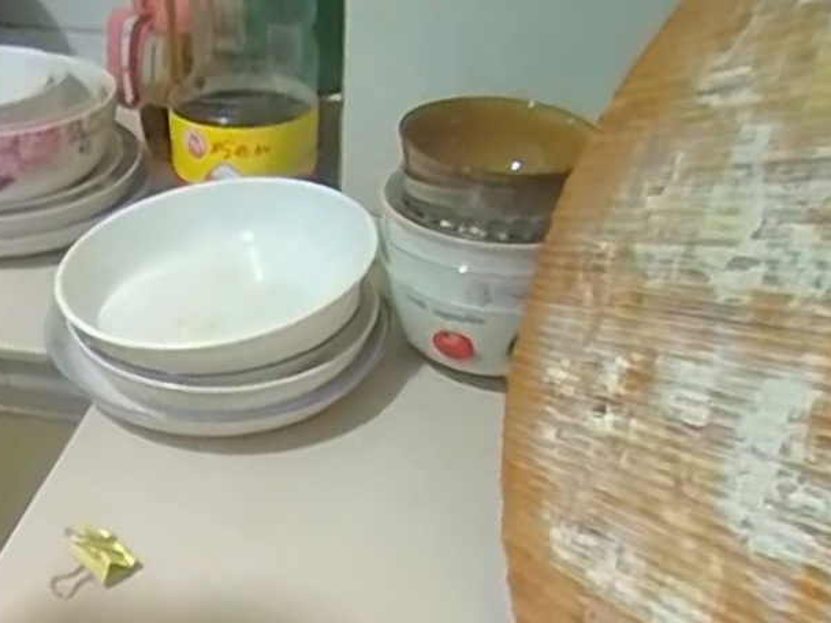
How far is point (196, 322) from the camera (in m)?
0.61
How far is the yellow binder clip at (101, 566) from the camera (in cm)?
49.9
